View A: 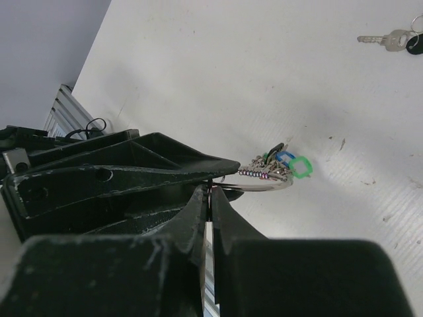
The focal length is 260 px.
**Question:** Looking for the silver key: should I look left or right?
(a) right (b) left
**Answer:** (a)

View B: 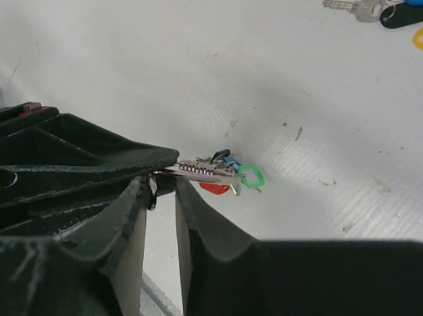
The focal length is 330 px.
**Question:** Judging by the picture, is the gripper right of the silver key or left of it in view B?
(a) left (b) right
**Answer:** (a)

